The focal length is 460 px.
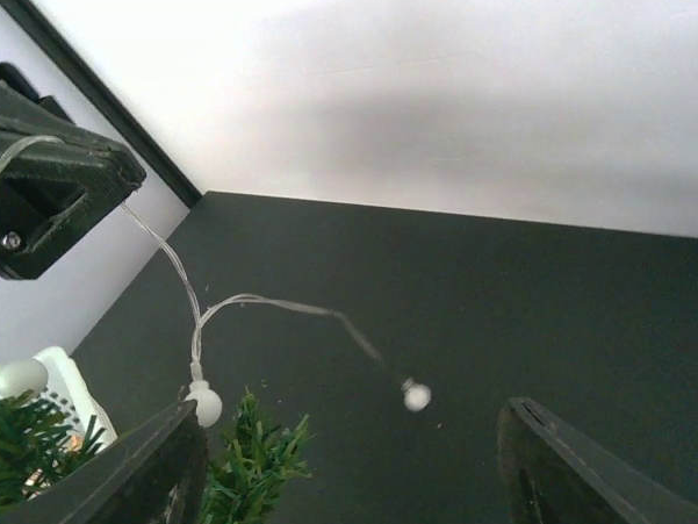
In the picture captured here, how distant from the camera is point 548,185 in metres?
0.421

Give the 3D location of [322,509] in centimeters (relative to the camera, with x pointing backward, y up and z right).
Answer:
(-37.8, -20.8, -2.3)

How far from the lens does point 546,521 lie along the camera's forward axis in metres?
0.078

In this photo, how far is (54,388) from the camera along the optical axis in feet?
1.737

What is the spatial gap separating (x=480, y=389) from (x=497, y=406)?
0.020 meters

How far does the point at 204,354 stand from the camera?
0.558m

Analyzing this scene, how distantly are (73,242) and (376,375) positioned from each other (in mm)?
315

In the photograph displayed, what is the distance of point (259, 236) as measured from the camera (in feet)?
2.184

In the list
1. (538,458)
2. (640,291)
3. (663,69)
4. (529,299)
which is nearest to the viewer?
(538,458)

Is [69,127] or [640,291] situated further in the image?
[640,291]

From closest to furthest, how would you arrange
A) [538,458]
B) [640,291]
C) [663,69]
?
[538,458] < [663,69] < [640,291]

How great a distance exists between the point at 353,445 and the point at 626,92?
0.351m

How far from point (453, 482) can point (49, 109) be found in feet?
1.164

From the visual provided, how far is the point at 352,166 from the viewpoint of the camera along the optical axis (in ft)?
1.819

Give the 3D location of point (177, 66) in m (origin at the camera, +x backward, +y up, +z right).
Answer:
(-0.572, 0.249, -0.219)

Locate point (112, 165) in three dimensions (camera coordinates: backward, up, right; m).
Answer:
(-0.149, 0.032, -0.079)

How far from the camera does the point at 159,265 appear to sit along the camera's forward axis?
0.739 meters

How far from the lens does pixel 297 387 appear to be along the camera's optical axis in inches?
18.38

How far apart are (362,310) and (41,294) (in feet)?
1.780

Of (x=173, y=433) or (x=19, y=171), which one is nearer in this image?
(x=173, y=433)

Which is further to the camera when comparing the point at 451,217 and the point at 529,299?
the point at 451,217

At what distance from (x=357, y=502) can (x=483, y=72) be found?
0.363 metres

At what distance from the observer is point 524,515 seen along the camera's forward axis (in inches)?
3.29
